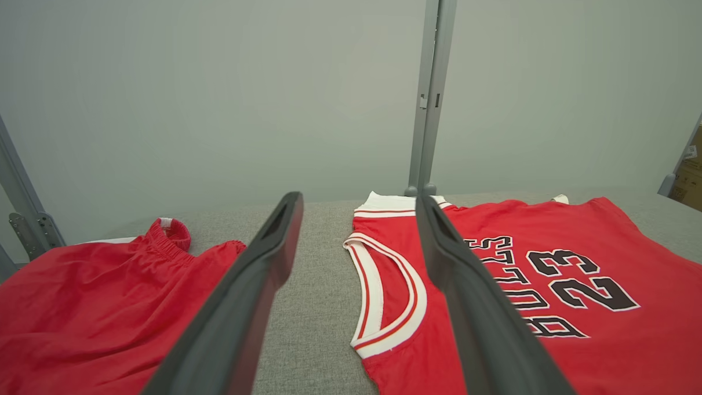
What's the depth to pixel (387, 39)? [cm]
approx. 59.9 cm
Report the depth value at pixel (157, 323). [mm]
approx. 239 mm
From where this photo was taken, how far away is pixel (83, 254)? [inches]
approx. 11.7 in
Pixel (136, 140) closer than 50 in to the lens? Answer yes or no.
yes
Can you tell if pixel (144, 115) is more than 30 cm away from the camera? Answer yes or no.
yes
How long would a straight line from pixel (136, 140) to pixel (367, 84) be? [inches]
approx. 19.4 in
